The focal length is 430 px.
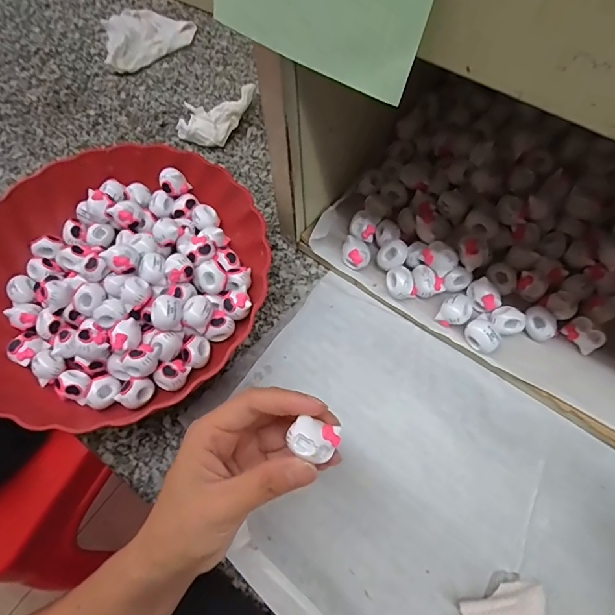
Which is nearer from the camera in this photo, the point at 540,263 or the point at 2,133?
the point at 540,263

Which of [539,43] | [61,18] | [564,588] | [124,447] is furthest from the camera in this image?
[61,18]

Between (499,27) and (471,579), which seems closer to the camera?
(499,27)

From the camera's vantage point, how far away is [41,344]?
347 millimetres

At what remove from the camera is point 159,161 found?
402mm

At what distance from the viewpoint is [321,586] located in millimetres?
278

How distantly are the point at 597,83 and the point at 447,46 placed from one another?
53 mm

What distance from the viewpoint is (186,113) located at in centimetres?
48.6

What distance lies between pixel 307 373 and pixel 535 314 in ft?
0.578

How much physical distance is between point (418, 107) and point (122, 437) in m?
0.373

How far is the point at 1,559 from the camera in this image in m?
0.530

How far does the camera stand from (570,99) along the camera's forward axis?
0.151 m

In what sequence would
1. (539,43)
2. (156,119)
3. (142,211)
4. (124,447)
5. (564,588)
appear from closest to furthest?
(539,43), (564,588), (124,447), (142,211), (156,119)

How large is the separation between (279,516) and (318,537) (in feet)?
0.096

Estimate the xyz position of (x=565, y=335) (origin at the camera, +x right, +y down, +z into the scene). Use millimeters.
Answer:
(194, 21, 327)

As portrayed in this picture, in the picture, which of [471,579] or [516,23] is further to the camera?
[471,579]

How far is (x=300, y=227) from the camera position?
363 millimetres

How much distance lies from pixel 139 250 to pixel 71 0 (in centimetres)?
49.8

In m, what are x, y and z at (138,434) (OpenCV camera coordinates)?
(-0.127, 0.096, 0.327)

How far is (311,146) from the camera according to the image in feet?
0.987

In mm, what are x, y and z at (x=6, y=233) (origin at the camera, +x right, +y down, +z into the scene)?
(-256, -63, 370)

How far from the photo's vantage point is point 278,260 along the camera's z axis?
1.284 feet

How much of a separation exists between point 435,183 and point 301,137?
14.4 cm
